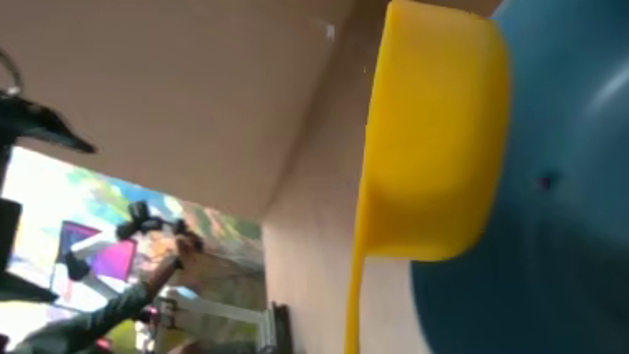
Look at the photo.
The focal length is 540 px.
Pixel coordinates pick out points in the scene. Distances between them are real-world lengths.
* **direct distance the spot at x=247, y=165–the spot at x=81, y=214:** 73.6 inches
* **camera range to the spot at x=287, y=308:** 28.5 inches
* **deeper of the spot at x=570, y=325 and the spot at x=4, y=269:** the spot at x=4, y=269
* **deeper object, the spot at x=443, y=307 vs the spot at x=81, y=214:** the spot at x=81, y=214
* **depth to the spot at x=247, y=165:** 40.4 inches
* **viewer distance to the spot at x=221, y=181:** 40.6 inches
